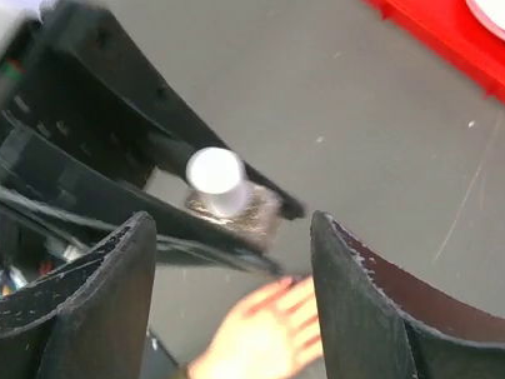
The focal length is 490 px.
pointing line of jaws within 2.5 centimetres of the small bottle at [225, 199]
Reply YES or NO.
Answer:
YES.
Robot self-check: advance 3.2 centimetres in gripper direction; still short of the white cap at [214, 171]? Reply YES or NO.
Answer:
NO.
